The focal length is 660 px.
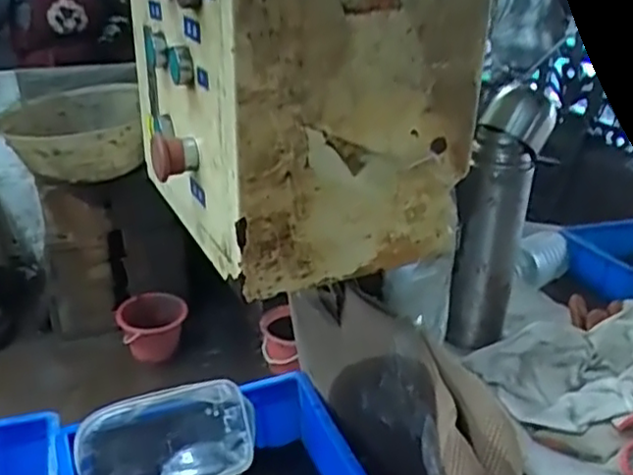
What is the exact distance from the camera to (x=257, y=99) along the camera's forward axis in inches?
16.69

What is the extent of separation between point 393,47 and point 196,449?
50.1 centimetres

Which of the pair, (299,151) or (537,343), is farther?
(537,343)

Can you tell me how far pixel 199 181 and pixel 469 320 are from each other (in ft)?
1.03

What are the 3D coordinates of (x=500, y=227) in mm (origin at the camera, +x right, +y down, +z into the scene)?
(176, -10, 629)

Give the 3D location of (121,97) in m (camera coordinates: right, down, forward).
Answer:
(-0.687, -0.492, 2.315)

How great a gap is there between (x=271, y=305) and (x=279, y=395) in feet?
4.08

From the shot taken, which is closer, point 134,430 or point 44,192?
point 134,430

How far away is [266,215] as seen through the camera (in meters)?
0.47

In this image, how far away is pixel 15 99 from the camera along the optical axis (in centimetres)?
219.4

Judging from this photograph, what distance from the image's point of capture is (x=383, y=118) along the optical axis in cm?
48.0

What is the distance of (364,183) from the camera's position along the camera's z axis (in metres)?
0.49

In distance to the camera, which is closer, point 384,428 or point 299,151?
point 299,151

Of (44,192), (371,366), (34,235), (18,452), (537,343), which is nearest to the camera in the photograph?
(537,343)

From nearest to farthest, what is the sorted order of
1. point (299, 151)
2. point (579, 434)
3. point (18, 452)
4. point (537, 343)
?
point (299, 151), point (579, 434), point (537, 343), point (18, 452)

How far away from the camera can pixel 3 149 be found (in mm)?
2047

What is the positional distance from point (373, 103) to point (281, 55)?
0.08 m

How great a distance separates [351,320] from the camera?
69.1 cm

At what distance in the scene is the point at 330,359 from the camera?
2.427ft

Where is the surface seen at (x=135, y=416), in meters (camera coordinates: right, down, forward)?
(-0.208, 0.206, 0.758)

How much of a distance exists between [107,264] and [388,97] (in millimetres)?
1875

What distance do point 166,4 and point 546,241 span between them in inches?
21.47

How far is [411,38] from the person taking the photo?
465 mm
